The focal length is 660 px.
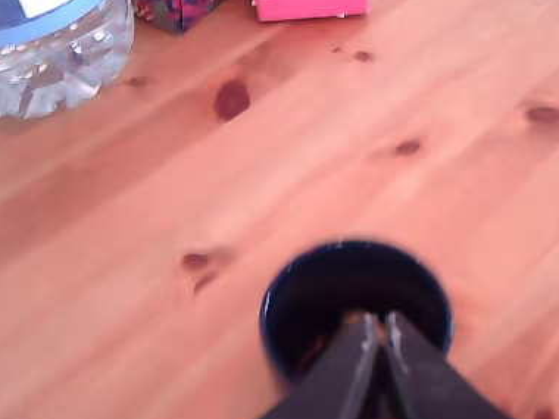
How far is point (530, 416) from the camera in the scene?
1.134 feet

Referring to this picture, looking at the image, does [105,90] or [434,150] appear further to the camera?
[105,90]

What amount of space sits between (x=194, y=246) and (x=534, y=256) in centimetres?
21.2

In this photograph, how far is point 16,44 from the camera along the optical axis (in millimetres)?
432

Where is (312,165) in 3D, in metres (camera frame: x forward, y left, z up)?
(0.456, -0.023, 0.030)

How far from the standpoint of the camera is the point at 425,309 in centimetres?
30.3

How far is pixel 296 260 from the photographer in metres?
0.301

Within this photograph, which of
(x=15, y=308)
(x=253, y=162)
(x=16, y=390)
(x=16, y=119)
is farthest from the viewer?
(x=16, y=119)

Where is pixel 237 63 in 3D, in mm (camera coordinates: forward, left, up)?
(519, 32, 113)

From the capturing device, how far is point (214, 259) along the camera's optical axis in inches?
16.38

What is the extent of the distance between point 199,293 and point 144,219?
67mm

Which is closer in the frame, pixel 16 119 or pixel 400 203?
pixel 400 203

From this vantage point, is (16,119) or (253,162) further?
(16,119)

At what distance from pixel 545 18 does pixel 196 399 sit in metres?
0.410

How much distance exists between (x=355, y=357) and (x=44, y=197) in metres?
0.383

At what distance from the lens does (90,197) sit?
45.0 centimetres

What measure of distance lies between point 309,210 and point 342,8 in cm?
19.7

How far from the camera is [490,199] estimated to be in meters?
0.430

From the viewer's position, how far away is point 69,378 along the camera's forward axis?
37.8 cm

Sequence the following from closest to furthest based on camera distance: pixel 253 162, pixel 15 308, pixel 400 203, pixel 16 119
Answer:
1. pixel 15 308
2. pixel 400 203
3. pixel 253 162
4. pixel 16 119

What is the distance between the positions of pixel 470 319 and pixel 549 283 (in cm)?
5.7

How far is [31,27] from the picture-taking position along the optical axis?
424 mm

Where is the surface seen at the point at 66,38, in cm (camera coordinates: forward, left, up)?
(45.1, 13.8, 11.2)
